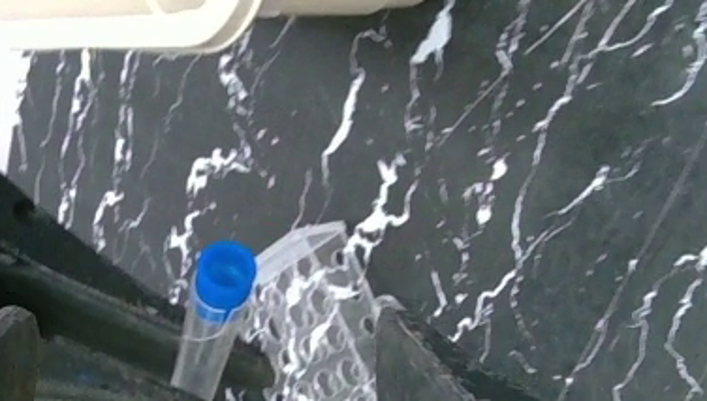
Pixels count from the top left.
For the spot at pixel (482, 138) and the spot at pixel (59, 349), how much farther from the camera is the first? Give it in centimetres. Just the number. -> 18.6
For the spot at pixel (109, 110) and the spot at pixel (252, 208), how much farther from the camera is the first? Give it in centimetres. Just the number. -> 9.1
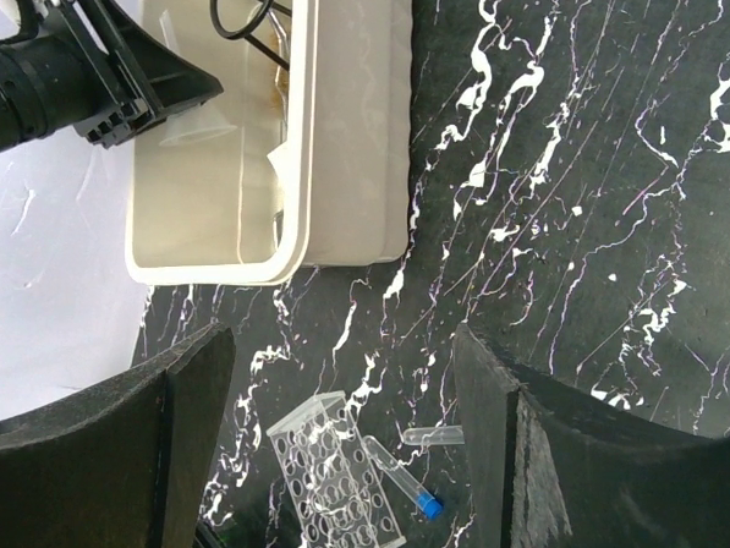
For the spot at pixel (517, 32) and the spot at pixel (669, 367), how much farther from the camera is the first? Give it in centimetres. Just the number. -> 7.4
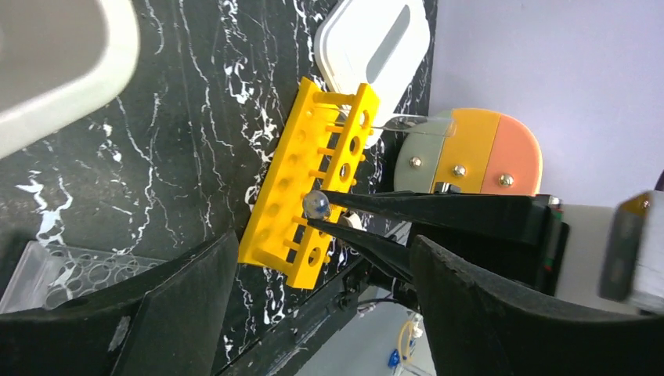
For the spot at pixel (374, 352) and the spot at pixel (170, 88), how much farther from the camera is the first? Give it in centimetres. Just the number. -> 55.1
